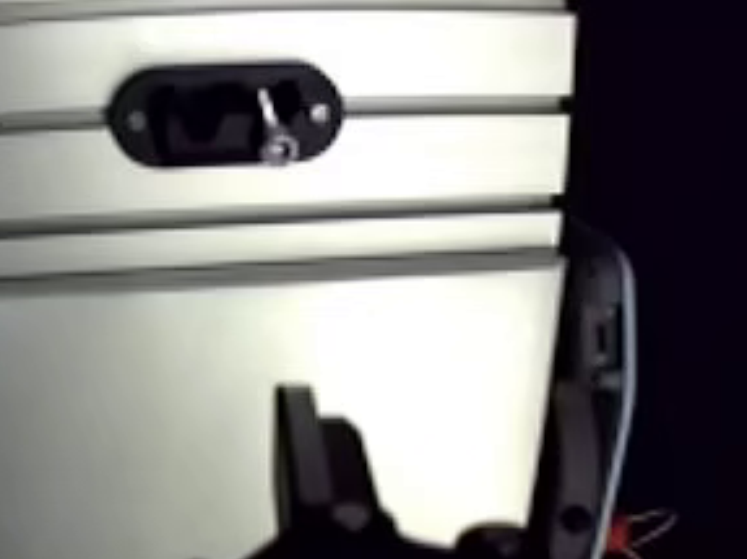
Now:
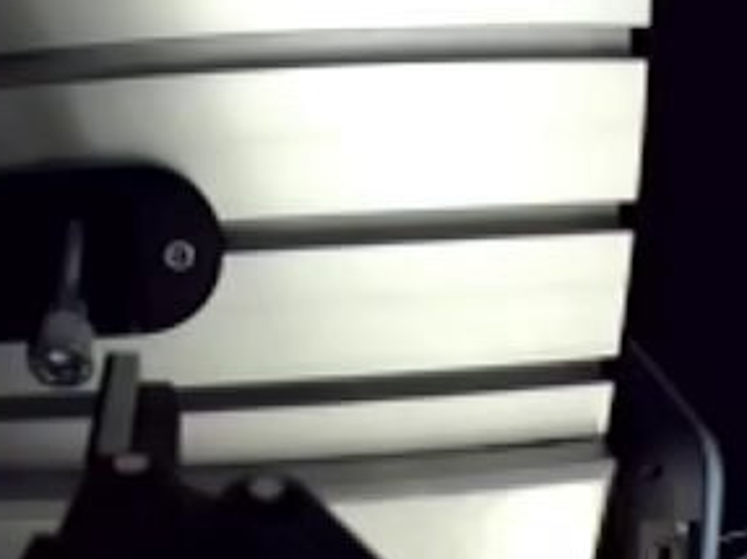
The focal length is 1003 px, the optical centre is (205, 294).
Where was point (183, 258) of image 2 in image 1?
[321, 116]
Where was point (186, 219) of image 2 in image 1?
[324, 93]
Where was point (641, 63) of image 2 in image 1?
[571, 17]
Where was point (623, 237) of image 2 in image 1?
[562, 118]
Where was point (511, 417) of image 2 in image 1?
[500, 231]
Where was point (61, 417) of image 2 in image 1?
[229, 225]
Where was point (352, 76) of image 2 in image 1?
[414, 17]
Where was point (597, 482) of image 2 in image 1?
[556, 272]
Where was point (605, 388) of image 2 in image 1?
[555, 215]
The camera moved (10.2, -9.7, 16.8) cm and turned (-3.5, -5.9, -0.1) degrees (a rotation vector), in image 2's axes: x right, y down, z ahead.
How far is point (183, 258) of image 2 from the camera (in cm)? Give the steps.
Match in image 1: (321, 116)
Lens distortion: small
Without the rotation = (321, 116) rotated by (3.5, 5.9, 0.1) degrees = (430, 49)
Shift in x = 430 − 183 = 247 px
Pixels from centre = 430 − 205 = 225 px
Depth = (focal length × move right − pixels from centre × move ahead) / shift = (1003 × 10.2 − 225 × 16.8) / 247 = (10230.6 − 3780) / 247 = 6450.6 / 247 = 26.1 cm
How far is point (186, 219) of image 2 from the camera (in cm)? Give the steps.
Match in image 1: (324, 93)
Lens distortion: small
Without the rotation = (324, 93) rotated by (3.5, 5.9, 0.1) degrees = (433, 24)
Shift in x = 433 − 186 = 247 px
Pixels from centre = 433 − 205 = 228 px
Depth = (focal length × move right − pixels from centre × move ahead) / shift = (1003 × 10.2 − 228 × 16.8) / 247 = (10230.6 − 3830.4) / 247 = 6400.2 / 247 = 25.9 cm
